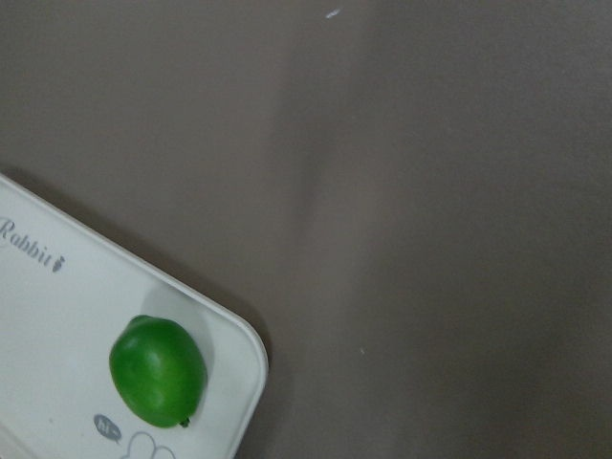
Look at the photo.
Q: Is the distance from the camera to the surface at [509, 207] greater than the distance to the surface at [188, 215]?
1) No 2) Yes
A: 1)
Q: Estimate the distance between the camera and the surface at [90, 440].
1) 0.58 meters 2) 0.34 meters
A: 2)
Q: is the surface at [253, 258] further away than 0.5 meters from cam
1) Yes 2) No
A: 2)
